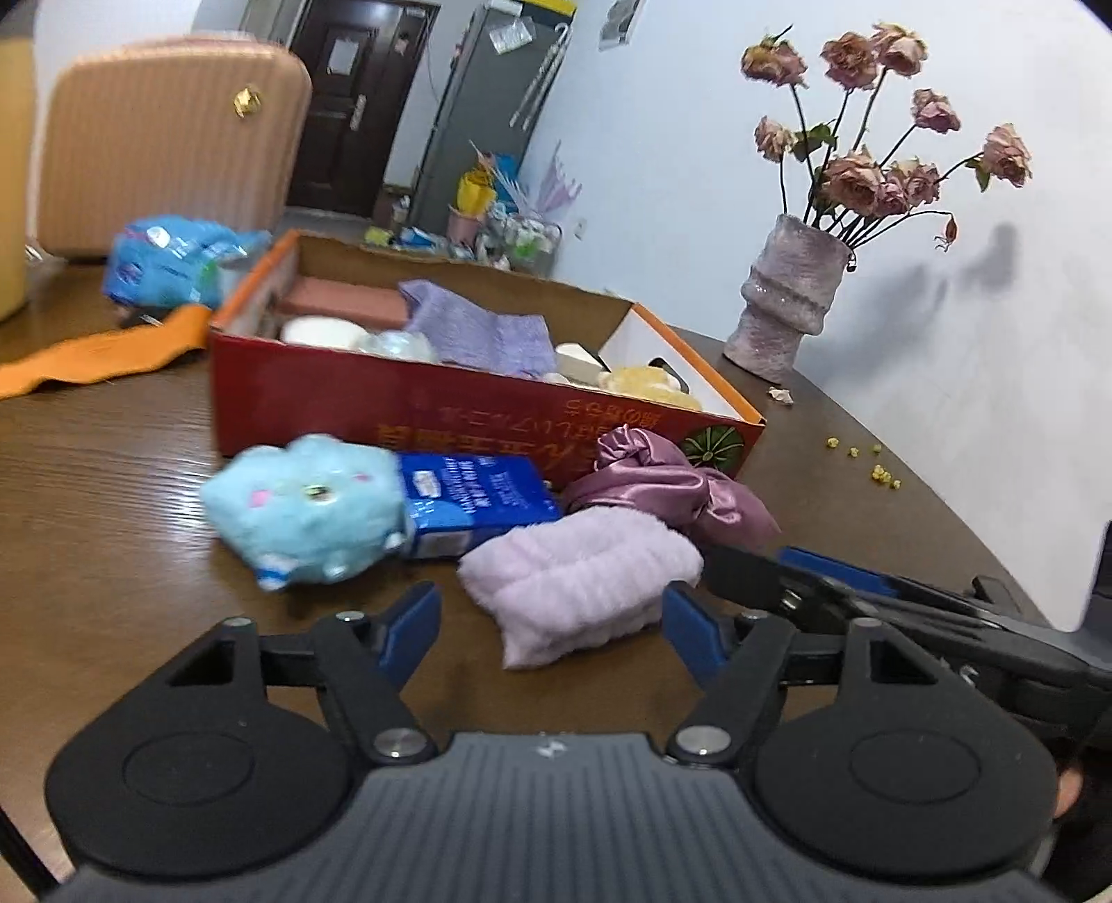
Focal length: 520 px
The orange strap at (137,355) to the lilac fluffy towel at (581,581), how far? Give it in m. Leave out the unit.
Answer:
0.317
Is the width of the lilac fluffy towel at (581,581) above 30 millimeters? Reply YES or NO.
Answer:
YES
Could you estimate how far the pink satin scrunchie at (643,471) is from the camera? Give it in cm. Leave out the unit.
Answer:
25.7
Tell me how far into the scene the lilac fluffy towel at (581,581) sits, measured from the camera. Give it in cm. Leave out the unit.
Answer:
19.7
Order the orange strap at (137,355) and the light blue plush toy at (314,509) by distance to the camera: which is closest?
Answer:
light blue plush toy
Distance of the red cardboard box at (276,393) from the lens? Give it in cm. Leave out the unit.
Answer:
21.4
